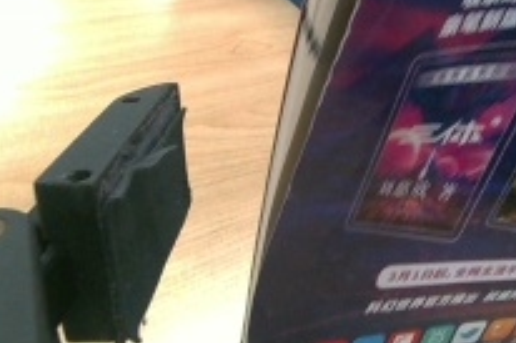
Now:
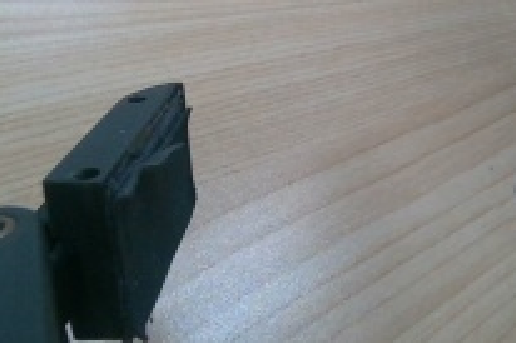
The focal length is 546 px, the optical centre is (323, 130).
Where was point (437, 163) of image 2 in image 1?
hidden
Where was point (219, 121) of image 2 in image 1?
hidden
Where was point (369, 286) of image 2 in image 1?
out of view
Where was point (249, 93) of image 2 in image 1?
hidden
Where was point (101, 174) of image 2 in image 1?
on the gripper
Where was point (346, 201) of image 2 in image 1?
out of view
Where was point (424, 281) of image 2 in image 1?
out of view
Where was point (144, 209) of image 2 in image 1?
on the gripper
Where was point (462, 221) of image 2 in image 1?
out of view
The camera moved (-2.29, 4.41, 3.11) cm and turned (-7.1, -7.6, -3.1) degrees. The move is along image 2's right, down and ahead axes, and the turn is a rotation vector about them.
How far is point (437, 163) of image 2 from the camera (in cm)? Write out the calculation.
In image 1: hidden, so can't triangulate
Estimated depth ≈ 18.5 cm
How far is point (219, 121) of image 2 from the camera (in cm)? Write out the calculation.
In image 1: hidden, so can't triangulate
Estimated depth ≈ 17.1 cm
